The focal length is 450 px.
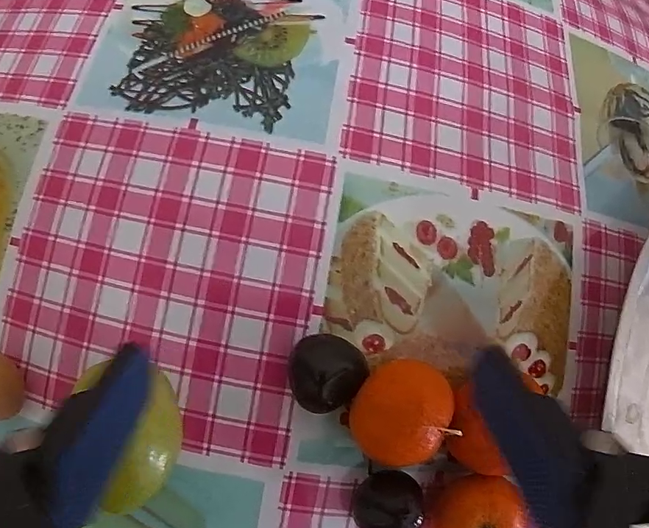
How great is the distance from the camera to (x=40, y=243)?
15.4cm

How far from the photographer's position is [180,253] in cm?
16.2

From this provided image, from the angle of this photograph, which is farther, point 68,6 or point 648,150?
point 648,150

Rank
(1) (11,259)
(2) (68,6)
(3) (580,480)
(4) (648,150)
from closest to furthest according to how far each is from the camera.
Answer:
1. (3) (580,480)
2. (1) (11,259)
3. (2) (68,6)
4. (4) (648,150)

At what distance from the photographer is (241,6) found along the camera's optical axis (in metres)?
0.185

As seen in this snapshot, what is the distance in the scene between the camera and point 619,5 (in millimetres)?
231

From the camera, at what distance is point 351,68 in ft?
0.613

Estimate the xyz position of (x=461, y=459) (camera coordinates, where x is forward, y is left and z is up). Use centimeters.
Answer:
(14.0, -4.7, -6.8)

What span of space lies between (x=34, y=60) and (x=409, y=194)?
0.185 m

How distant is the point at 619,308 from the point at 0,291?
27.6 centimetres

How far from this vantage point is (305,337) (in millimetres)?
154

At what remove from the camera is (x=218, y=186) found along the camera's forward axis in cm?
16.8

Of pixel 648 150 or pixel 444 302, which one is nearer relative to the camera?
pixel 444 302

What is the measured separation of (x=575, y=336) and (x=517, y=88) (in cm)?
12.3

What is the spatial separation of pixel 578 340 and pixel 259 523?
0.505ft

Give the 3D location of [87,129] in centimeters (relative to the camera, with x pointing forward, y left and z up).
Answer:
(16.4, 9.9, 5.4)

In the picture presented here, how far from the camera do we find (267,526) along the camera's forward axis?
0.484 ft

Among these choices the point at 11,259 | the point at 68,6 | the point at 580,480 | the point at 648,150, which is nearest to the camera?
the point at 580,480

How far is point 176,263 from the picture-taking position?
161 millimetres

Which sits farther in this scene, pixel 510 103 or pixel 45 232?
pixel 510 103

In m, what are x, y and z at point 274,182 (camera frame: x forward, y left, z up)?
(0.172, 0.019, 0.031)

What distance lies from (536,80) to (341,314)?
0.515ft

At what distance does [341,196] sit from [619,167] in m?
0.157
